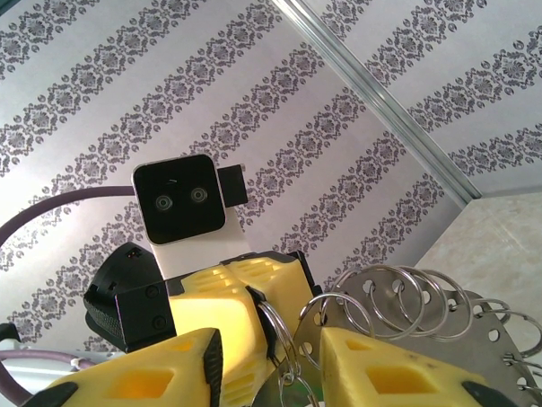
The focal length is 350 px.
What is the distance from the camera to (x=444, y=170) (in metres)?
0.797

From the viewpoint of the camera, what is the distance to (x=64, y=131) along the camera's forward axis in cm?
69.5

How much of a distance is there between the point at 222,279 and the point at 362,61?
0.746m

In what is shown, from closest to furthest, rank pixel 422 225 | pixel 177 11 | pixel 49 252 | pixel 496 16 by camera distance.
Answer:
1. pixel 496 16
2. pixel 49 252
3. pixel 177 11
4. pixel 422 225

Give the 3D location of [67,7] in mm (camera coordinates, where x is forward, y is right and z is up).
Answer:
(707, -408, 393)

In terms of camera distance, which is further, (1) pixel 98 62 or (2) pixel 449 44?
(1) pixel 98 62

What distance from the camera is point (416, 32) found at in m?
0.608

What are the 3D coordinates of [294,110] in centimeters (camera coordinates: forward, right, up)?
(77.3, 5.2, 20.1)

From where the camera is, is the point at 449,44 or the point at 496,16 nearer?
the point at 496,16

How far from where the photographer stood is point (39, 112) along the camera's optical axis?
2.261 feet

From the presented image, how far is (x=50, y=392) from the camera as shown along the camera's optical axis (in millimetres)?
61

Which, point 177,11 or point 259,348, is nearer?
point 259,348

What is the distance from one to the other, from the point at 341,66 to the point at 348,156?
19.8 cm

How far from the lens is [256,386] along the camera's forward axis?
0.388ft

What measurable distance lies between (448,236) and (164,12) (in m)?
0.751

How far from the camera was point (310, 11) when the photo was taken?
2.505 feet

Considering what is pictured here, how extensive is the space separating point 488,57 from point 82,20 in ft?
2.460

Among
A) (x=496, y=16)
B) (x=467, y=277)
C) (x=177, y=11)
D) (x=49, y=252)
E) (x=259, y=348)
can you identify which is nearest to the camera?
(x=259, y=348)

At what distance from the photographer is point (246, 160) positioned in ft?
2.461

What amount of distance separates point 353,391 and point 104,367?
0.049 m

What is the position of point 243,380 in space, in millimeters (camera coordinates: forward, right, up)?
(108, -8, -55)

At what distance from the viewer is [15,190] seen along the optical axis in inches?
26.59

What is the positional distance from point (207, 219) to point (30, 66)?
0.724 m
